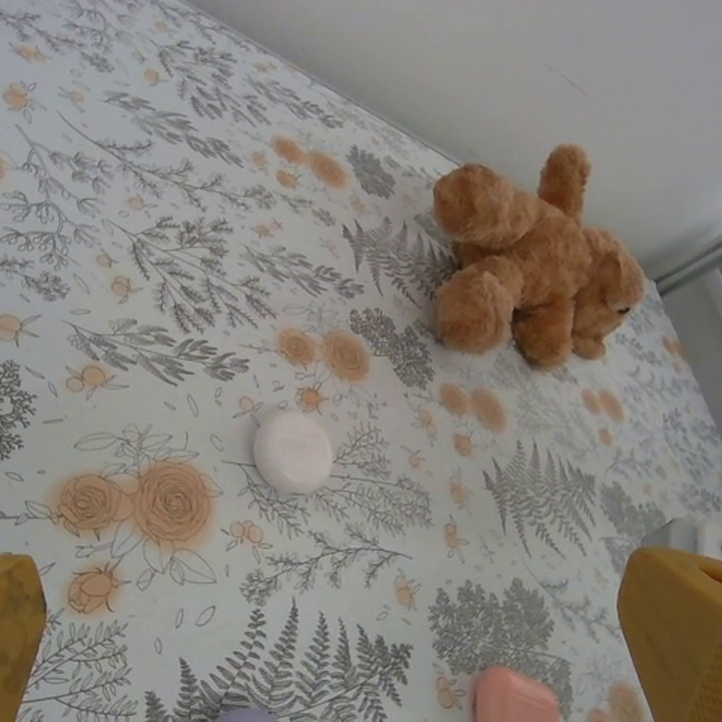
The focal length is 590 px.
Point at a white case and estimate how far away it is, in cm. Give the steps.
Position in the image: (292, 452)
Endpoints: (293, 411), (293, 492)
Size in pixels = 492 - 411 = 81 px
True size ≈ 4.7 cm
Distance = focal length * true size / size in pixels = 590 * 4.7 / 81 = 34.2 cm
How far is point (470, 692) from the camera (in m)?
0.352
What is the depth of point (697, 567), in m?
0.082
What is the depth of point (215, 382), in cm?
35.2
